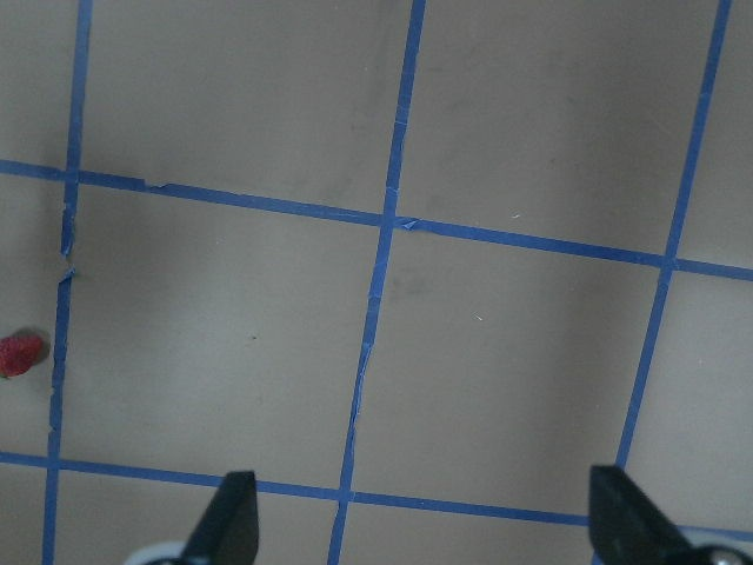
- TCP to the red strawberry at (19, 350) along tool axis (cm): 25.0
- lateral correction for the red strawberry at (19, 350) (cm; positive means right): -28.8
